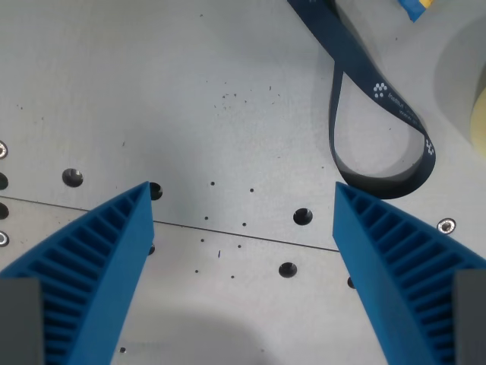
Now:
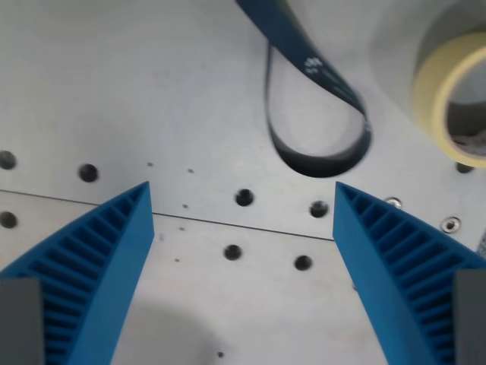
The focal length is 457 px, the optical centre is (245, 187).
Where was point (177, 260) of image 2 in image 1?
[233, 276]
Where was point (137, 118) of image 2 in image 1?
[204, 139]
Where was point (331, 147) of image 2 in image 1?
[391, 169]
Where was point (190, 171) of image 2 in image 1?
[251, 190]
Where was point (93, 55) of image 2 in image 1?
[167, 80]
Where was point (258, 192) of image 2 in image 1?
[316, 212]
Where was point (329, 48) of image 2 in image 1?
[395, 73]
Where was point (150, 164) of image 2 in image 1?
[212, 183]
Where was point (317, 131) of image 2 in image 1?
[378, 152]
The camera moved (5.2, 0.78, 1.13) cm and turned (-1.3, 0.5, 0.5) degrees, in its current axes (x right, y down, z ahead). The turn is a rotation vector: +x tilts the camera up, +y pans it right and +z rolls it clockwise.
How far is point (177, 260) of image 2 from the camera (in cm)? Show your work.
Match in image 1: (233, 276)
Lens distortion: small
With the camera's turn undone = (233, 276) rotated by (1.3, -0.5, -0.5) degrees = (230, 265)
Shift in x = 230 - 177 = 53 px
Pixels from centre = 230 - 245 = -15 px
Depth = (focal length · move right - pixels from centre · move ahead) / shift = (457 · 5.2 - (-15) · 1.13) / 53 = (2376.4 - (-16.95)) / 53 = 2393.35 / 53 = 45.2 cm
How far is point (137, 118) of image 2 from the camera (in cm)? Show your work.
Match in image 1: (204, 139)
Lens distortion: small
With the camera's turn undone = (204, 139) rotated by (1.3, -0.5, -0.5) degrees = (199, 129)
Shift in x = 199 - 137 = 62 px
Pixels from centre = 199 - 245 = -46 px
Depth = (focal length · move right - pixels from centre · move ahead) / shift = (457 · 5.2 - (-46) · 1.13) / 62 = (2376.4 - (-51.98)) / 62 = 2428.38 / 62 = 39.2 cm
